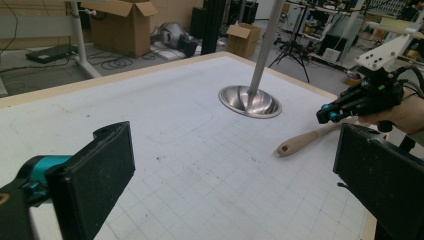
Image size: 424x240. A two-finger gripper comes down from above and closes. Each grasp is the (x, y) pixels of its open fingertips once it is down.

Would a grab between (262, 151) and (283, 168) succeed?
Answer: No

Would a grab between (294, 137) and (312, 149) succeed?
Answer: Yes

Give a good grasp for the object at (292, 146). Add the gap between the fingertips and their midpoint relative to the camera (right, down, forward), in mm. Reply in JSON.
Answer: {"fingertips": [[290, 137], [310, 153]], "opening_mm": 47, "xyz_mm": [157, 45, 389]}

